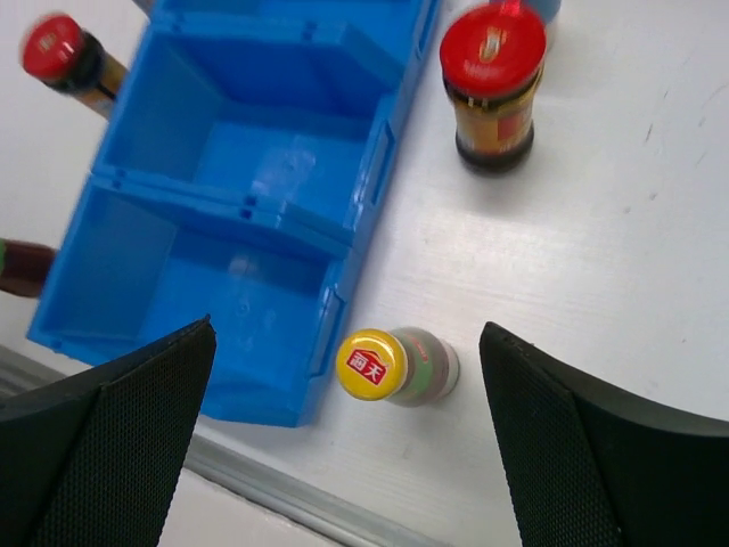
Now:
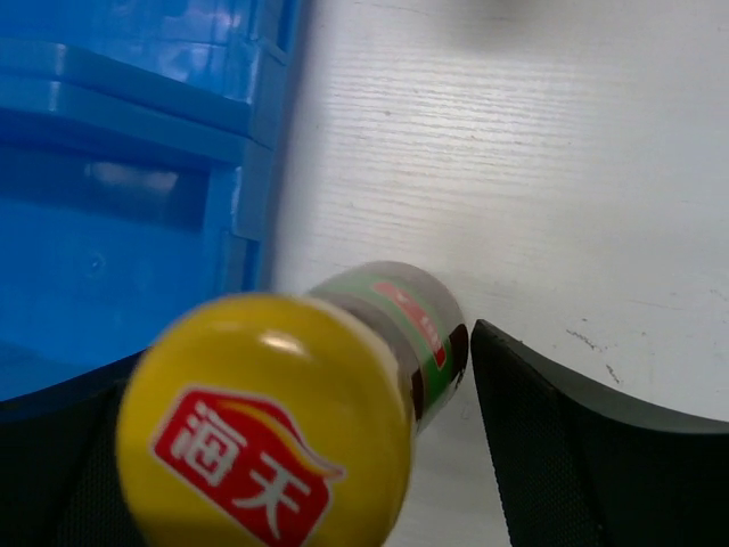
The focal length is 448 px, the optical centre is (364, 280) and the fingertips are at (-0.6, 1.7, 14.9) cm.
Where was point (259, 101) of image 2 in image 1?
[358, 229]
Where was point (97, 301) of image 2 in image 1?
[240, 329]
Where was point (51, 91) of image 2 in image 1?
[277, 219]
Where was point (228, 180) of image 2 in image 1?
[338, 268]
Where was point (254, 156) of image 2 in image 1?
[352, 257]
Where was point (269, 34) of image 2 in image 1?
[368, 195]
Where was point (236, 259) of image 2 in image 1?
[333, 310]
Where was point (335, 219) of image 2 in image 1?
[390, 296]
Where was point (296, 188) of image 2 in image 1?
[369, 277]
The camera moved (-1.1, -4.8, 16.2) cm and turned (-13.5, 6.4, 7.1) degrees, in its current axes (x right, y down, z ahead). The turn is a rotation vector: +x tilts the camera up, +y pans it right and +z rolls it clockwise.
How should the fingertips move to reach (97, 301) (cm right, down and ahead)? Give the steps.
Match in image 1: (240, 329)
Lens distortion: small
With the camera's turn undone = (240, 329) rotated by (13.5, -6.4, -7.1) degrees = (185, 242)
Shift in x = 185 − 97 = 88 px
Pixels from centre = 185 − 364 = -179 px
Depth = (focal length × move right − pixels from centre × move ahead) ÷ shift = (448 × (-1.1) − (-179) × 16.2) ÷ 88 = (-492.8 − (-2899.8)) ÷ 88 = 2407 ÷ 88 = 27.4 cm
Right of the camera ≈ -16.6 cm
Down from the camera ≈ 1.3 cm
From the fingertips = (right, down, depth) − fingertips = (-16.6, 1.3, 27.4) − (-0.6, 1.7, 14.9) = (-16.0, -0.4, 12.5) cm
Between the fingers? no
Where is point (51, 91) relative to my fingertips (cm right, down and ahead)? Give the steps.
Match in image 1: (277, 219)
Lens distortion: small
With the camera's turn undone = (277, 219) rotated by (13.5, -6.4, -7.1) degrees = (202, 118)
Shift in x = 202 − 51 = 151 px
Pixels from centre = 202 − 364 = -162 px
Depth = (focal length × move right − pixels from centre × move ahead) ÷ shift = (448 × (-1.1) − (-162) × 16.2) ÷ 151 = (-492.8 − (-2624.4)) ÷ 151 = 2131.6 ÷ 151 = 14.1 cm
Right of the camera ≈ -10.0 cm
Down from the camera ≈ -6.0 cm
From the fingertips = (right, down, depth) − fingertips = (-10.0, -6.0, 14.1) − (-0.6, 1.7, 14.9) = (-9.4, -7.7, -0.8) cm
Between the fingers? no
